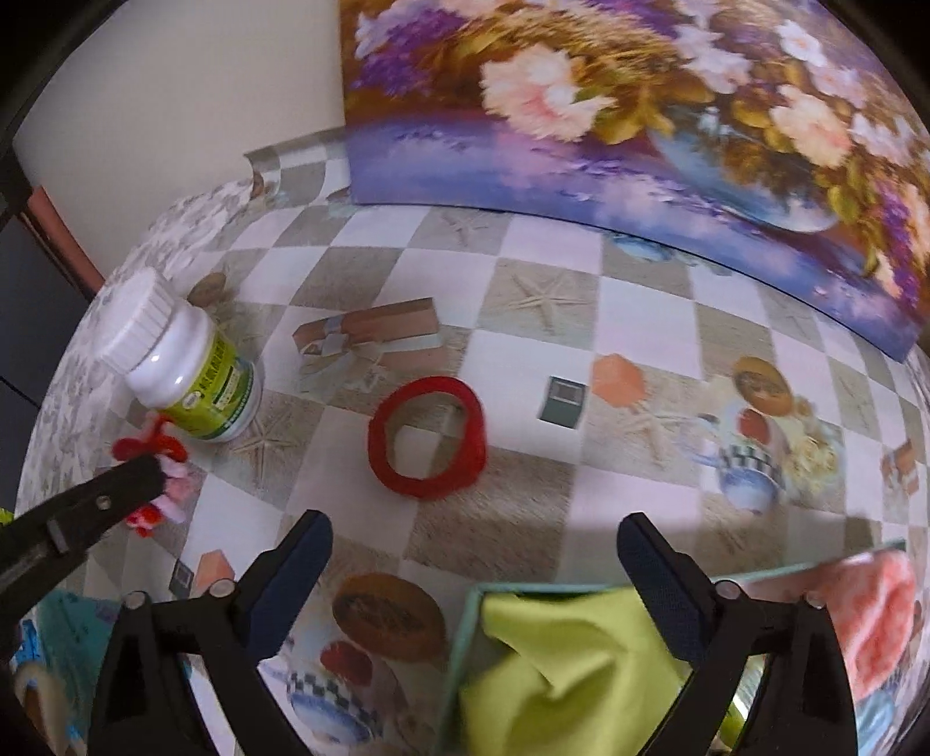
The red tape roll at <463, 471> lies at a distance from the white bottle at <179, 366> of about 13.8 centimetres.
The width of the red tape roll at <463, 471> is 5.3 centimetres.
